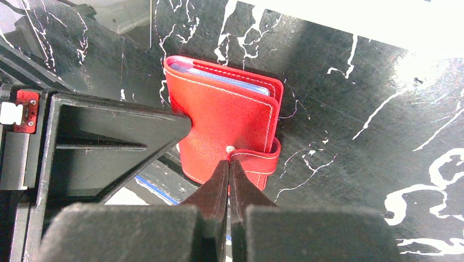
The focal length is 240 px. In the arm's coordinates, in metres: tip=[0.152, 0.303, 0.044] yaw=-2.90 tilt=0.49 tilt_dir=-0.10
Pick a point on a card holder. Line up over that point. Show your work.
Card holder: at (232, 113)
Going straight down, the gripper lands at: (239, 148)
Offset right in the image ≈ -0.006 m
Offset up in the image ≈ 0.026 m
Image right, in the arm's axes = (cos(yaw), sin(yaw)) = (cos(-2.90), sin(-2.90)) = (-0.971, -0.239)
Image up, in the arm's axes = (-sin(yaw), cos(yaw)) = (0.239, -0.971)
Move = offset right · image right + offset up · image up = -0.006 · (-0.971, -0.239) + 0.026 · (0.239, -0.971) = (0.012, -0.024) m
Target = tip + move = (0.152, 0.303) + (0.012, -0.024) = (0.164, 0.279) m
Length of the move = √(0.012² + (-0.024)²) = 0.027 m
Already lined up (within 0.02 m)? 0.027 ≥ 0.02, so no
